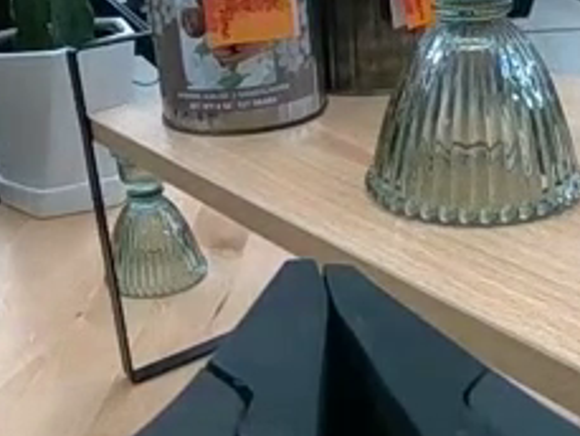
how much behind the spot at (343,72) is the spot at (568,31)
159.1 inches farther.
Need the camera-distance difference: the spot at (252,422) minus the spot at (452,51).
That's about -7.3 inches.
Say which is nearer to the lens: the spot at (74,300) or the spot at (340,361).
The nearer one is the spot at (340,361).
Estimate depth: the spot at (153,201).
About 21.6 inches from the camera.
